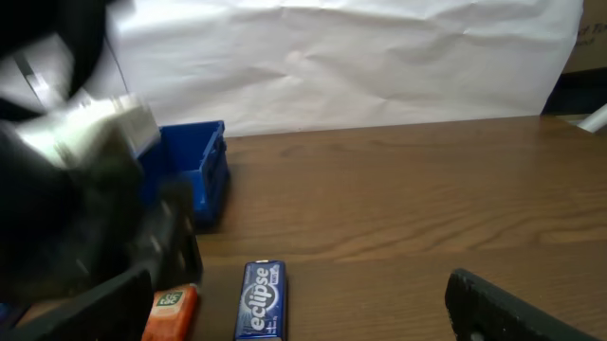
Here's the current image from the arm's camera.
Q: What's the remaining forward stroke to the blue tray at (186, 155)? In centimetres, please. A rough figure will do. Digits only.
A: 37
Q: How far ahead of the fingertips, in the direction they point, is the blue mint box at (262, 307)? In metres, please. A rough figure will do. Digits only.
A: 0.10
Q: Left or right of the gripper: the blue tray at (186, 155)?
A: left
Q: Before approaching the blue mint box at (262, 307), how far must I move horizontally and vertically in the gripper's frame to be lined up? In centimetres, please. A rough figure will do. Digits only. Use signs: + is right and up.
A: [-3, -14]
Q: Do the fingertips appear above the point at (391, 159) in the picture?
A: no
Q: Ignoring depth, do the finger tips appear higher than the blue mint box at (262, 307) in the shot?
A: yes
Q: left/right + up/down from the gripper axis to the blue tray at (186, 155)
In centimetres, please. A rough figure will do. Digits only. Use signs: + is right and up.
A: [-19, -13]
